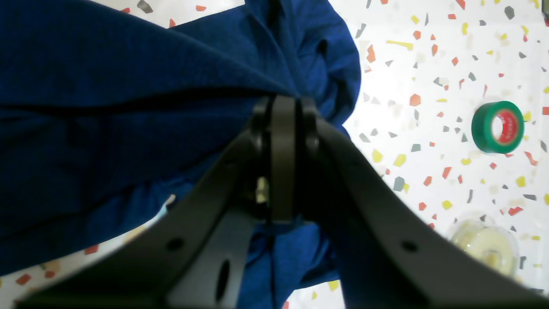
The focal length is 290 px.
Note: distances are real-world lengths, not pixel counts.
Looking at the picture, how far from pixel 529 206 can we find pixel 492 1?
231mm

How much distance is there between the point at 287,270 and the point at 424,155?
0.570 ft

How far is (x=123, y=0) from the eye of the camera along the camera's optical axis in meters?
0.210

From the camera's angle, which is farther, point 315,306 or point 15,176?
point 315,306

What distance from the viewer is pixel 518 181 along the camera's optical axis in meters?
0.306

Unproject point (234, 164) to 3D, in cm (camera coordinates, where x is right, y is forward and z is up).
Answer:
(-1.2, 8.6, -0.3)

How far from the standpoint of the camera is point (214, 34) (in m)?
0.202

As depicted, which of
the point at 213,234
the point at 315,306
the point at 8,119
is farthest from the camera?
the point at 315,306

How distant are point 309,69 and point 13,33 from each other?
0.181m

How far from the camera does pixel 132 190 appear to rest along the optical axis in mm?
196

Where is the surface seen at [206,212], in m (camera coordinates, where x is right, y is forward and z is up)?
(-0.016, 0.069, -0.013)

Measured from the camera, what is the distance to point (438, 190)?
0.931 ft

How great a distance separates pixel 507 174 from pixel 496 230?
64mm

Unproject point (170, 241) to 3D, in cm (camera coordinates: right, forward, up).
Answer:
(-2.1, 6.1, -1.8)

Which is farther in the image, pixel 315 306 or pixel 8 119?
pixel 315 306

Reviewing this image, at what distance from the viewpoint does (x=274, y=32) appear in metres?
0.200

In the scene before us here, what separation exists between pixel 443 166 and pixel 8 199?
0.346 metres

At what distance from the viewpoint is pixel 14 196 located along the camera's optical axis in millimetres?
179

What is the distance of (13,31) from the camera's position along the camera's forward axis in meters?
0.169

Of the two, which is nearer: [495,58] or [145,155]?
[145,155]

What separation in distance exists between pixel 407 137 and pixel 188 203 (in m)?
0.251

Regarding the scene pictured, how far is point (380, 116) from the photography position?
26.3cm

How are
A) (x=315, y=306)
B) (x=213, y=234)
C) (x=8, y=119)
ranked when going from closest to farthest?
(x=213, y=234)
(x=8, y=119)
(x=315, y=306)
